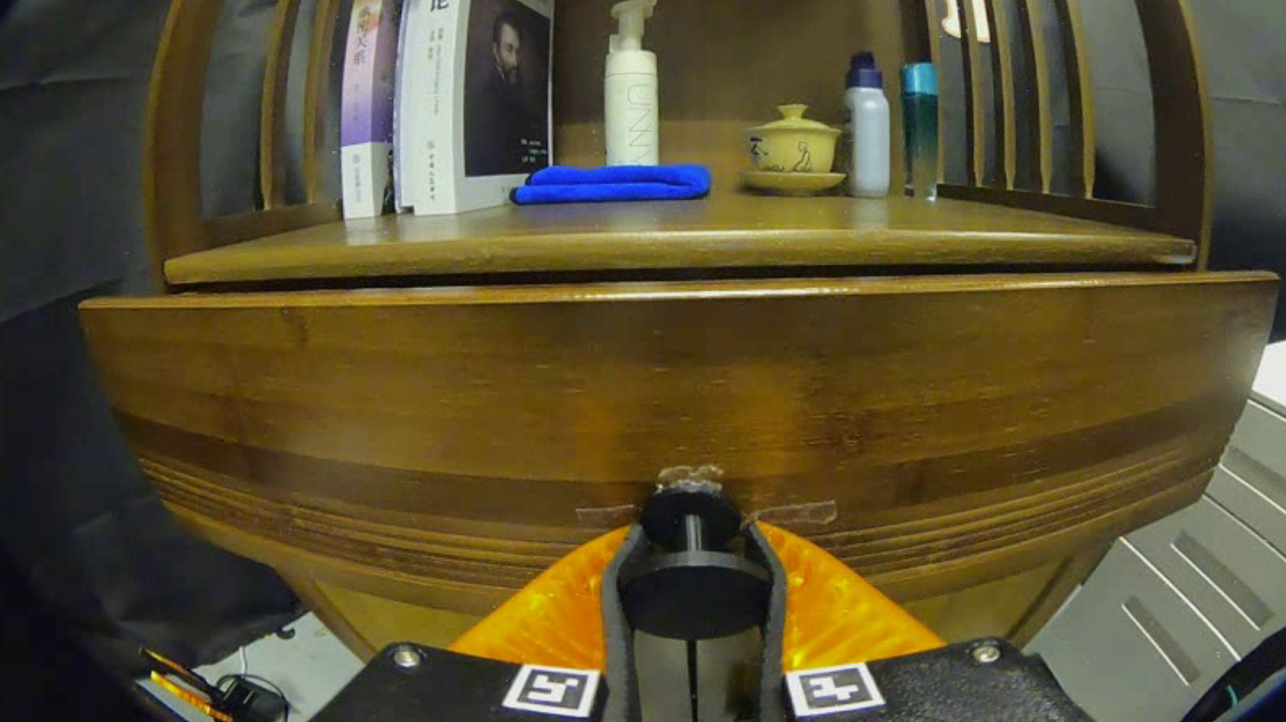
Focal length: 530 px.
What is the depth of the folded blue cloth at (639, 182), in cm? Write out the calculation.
Actual size: about 13.7 cm
Edges: (520, 186), (709, 180)
Size in the image = sqrt((709 - 520)^2 + (186 - 180)^2) = 189 px
Depth = focal length * actual size / size in the image = 530 * 13.7 / 189 = 38.4 cm
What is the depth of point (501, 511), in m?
0.159
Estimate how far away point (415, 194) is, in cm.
31.1
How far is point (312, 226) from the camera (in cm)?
28.9
